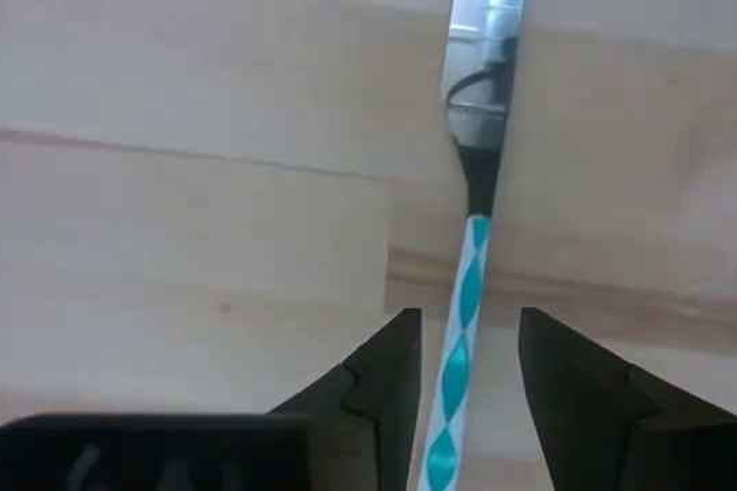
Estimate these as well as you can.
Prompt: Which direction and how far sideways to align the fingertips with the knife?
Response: Right 3 millimeters

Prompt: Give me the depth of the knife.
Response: 122 millimeters

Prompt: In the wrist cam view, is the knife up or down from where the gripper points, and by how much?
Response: Up 39 millimeters

